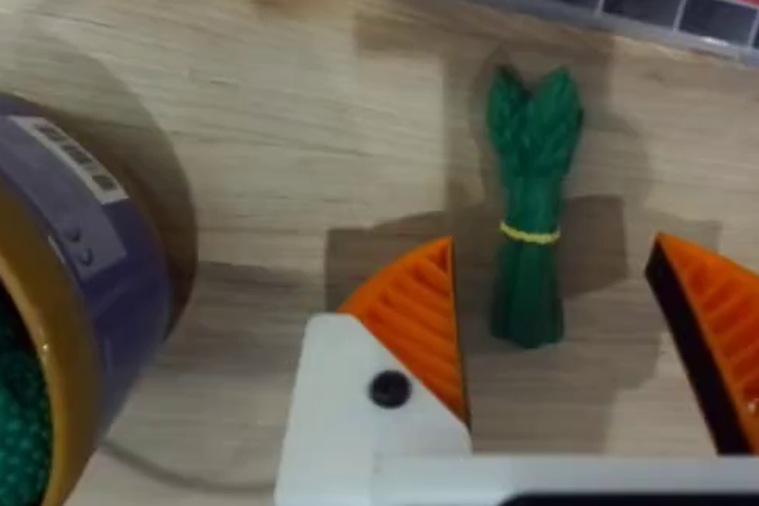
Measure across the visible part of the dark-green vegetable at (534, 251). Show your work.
Physical span ≈ 8.9 cm
Edge pixels: (534, 83), (534, 347)
Span in pixels = 347 - 83 = 264 px
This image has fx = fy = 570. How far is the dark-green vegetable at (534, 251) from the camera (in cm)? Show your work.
Distance = focal length × physical span / span in pixels = 570 × 8.9 / 264 = 19.2 cm
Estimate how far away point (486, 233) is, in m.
0.201
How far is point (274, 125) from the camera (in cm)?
18.6
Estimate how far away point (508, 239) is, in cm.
19.2
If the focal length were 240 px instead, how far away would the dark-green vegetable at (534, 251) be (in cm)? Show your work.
Distance = focal length × physical span / span in pixels = 240 × 8.9 / 264 = 8.1 cm
